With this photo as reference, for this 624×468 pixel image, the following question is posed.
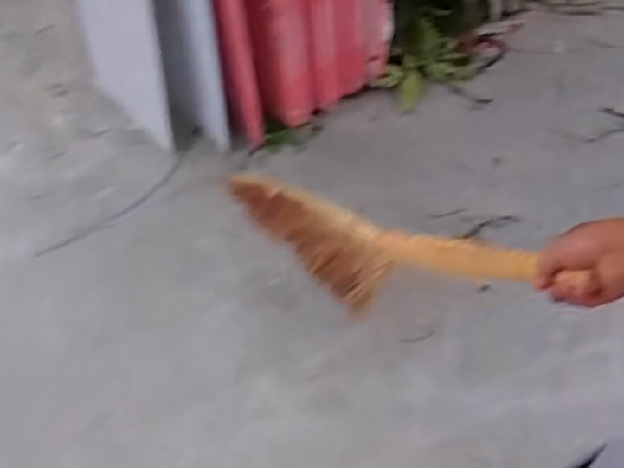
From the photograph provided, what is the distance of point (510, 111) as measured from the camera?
1878 mm

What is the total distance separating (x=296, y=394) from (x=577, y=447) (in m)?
0.64

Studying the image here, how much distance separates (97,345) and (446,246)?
0.95 m

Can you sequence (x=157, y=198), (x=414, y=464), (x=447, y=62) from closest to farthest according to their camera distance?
1. (x=414, y=464)
2. (x=157, y=198)
3. (x=447, y=62)

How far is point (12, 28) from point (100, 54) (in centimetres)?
39.2

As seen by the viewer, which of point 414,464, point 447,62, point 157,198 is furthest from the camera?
point 447,62

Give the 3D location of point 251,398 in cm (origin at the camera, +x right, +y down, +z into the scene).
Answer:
(-13.8, 37.7, 152.3)

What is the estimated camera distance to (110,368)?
5.022 ft

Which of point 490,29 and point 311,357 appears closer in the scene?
point 311,357

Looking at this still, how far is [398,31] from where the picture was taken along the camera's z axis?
1940mm

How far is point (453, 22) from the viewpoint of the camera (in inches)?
78.07

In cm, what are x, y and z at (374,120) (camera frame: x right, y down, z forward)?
(18.3, -33.2, 187.8)

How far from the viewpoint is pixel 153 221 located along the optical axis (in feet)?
5.73

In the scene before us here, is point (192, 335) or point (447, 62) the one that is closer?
point (192, 335)

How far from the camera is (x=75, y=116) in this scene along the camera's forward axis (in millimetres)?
2064

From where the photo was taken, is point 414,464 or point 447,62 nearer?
point 414,464

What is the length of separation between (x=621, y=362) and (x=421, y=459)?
1.667 feet

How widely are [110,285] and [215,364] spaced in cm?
31.8

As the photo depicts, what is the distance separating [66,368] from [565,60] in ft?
5.55

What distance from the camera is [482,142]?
185.1 centimetres

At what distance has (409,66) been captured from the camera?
192.9 centimetres

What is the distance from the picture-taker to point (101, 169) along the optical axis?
1853mm

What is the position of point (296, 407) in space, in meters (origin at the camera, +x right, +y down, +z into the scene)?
(-0.034, 0.398, 1.513)
